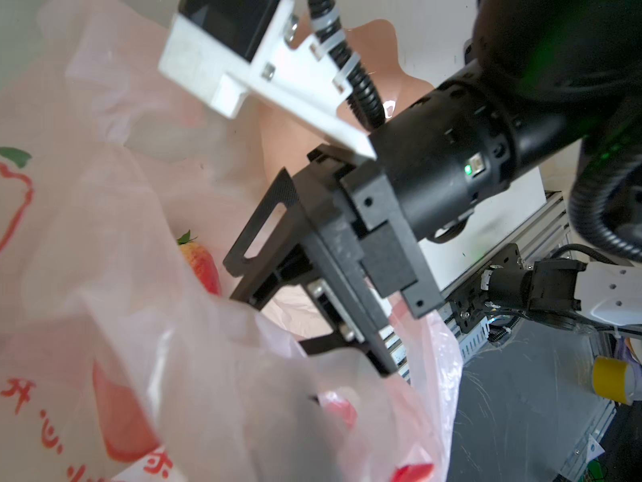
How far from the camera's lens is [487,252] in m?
0.52

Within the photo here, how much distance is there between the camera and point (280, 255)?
10.7 centimetres

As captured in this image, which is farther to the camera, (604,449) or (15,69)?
(604,449)

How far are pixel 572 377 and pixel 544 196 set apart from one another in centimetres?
38.8

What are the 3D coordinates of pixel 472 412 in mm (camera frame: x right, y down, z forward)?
(259, 278, 490)

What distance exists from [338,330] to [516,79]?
122mm

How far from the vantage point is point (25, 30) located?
21.2 cm

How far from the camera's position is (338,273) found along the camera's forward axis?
103mm

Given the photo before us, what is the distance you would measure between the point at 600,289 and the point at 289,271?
429 mm

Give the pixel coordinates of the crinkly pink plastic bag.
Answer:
(49, 258)

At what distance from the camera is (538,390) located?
1.933 feet

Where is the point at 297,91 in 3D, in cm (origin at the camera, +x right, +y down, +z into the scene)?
(-1.0, -5.5, 10.5)

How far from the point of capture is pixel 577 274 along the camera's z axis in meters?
0.38

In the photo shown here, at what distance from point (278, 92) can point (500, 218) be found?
56.2 centimetres

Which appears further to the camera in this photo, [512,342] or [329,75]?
[512,342]

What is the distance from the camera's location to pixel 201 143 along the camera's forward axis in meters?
0.28

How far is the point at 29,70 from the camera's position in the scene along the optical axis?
8.35 inches

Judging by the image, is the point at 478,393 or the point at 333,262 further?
the point at 478,393
